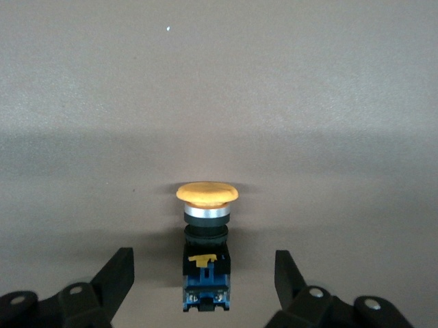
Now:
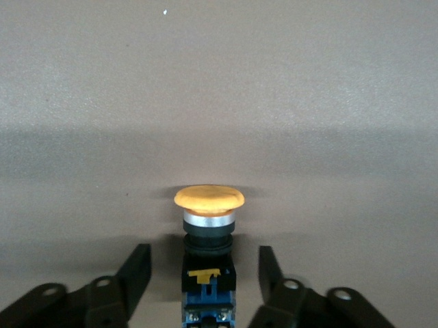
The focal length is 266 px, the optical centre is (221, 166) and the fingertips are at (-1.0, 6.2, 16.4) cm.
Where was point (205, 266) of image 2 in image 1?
[203, 252]
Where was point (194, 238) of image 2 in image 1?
[194, 227]
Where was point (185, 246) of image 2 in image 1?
[185, 235]
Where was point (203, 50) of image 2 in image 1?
[202, 62]
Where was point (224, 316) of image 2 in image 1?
[220, 297]
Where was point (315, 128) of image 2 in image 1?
[302, 131]
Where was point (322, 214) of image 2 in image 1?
[309, 208]
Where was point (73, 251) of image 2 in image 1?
[85, 241]
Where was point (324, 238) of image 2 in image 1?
[311, 230]
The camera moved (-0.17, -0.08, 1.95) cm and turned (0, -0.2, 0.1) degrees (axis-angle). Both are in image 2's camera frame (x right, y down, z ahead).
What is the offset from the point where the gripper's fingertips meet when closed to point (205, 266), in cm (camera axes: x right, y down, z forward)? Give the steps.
In image 1: (203, 252)
Lens distortion: small
Corrected for the turn = (203, 252) rotated by (0, 0.2, -0.1) degrees = (204, 252)
Shift in y = 252 - 266 = -14 px
Pixels from centre = 252 - 166 = 86 px
Depth = (focal length × move down - pixels from centre × move ahead) / shift = (266 × (-0.08) - 86 × 1.95) / (-14) = (-21.28 - 167.7) / (-14) = -188.98 / (-14) = 13.5 cm
Right of the camera = (x - centre x) × depth / focal length = (205 - 221) × 13.5 / 266 = -0.8 cm
Down from the camera = (y - centre y) × depth / focal length = (266 - 166) × 13.5 / 266 = 5.1 cm
Offset = (right, down, depth) - fingertips = (-0.8, 5.1, 13.5) - (-1.0, 6.2, 16.4) = (0.2, -1.1, -2.9) cm
Between the fingers? maybe
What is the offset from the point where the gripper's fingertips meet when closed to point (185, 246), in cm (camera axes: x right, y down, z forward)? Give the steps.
In image 1: (185, 235)
Lens distortion: small
Corrected for the turn = (185, 235) rotated by (0, 0.2, -0.1) degrees = (186, 235)
Shift in y = 235 - 246 = -11 px
Pixels from centre = 235 - 166 = 69 px
Depth = (focal length × move down - pixels from centre × move ahead) / shift = (266 × (-0.08) - 69 × 1.95) / (-11) = (-21.28 - 134.55) / (-11) = -155.83 / (-11) = 14.2 cm
Right of the camera = (x - centre x) × depth / focal length = (185 - 221) × 14.2 / 266 = -1.9 cm
Down from the camera = (y - centre y) × depth / focal length = (246 - 166) × 14.2 / 266 = 4.3 cm
Offset = (right, down, depth) - fingertips = (-1.9, 4.3, 14.2) - (-1.0, 6.2, 16.4) = (-0.9, -1.9, -2.2) cm
Between the fingers? no
